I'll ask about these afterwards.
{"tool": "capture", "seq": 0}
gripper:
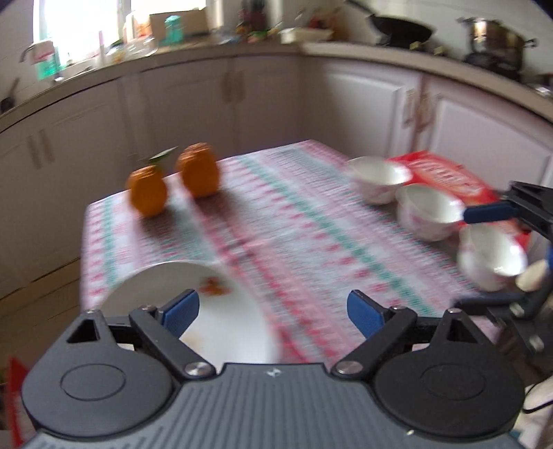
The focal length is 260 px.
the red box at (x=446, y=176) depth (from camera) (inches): 21.7
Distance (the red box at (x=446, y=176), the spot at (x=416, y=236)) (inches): 13.7
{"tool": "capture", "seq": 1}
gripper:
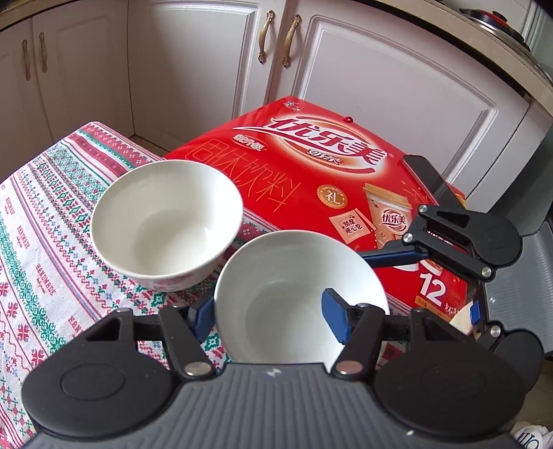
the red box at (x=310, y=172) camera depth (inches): 12.9
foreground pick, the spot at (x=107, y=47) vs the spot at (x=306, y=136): spot at (x=306, y=136)
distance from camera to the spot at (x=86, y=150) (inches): 10.5
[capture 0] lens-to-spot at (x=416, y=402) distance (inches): 1.7
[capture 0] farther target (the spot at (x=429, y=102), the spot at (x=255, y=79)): spot at (x=255, y=79)
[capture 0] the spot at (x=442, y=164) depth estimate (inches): 24.0
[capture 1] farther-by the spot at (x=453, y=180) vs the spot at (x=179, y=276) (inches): 14.9
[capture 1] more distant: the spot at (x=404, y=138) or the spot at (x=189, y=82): spot at (x=189, y=82)
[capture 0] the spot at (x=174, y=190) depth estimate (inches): 18.5
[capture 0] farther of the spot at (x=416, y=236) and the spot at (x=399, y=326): spot at (x=416, y=236)
